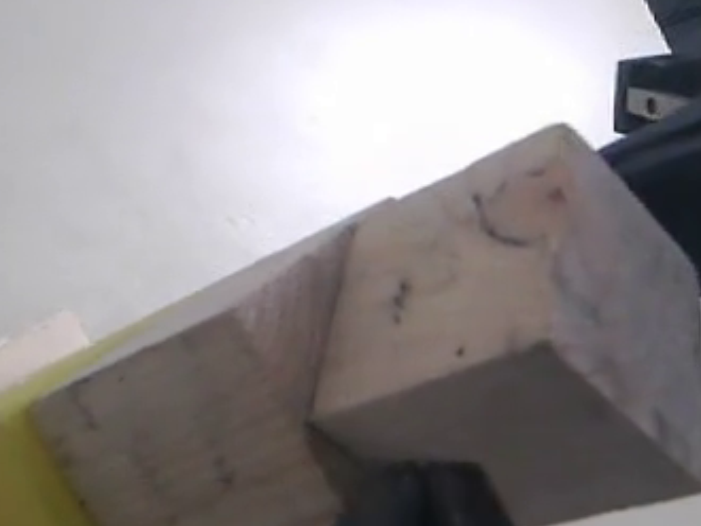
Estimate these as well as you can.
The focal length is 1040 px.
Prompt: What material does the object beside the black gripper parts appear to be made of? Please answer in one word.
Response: Wood

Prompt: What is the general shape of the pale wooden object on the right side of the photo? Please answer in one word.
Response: Block

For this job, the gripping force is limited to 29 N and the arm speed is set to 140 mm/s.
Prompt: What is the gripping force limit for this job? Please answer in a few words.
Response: 29 N

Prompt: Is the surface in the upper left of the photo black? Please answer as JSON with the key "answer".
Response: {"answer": "no"}

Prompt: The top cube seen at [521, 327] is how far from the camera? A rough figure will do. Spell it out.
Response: Twelve centimetres

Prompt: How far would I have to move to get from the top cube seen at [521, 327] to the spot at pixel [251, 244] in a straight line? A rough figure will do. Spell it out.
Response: Thirty-one centimetres

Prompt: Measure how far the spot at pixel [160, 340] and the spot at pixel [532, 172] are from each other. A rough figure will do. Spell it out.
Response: Six centimetres

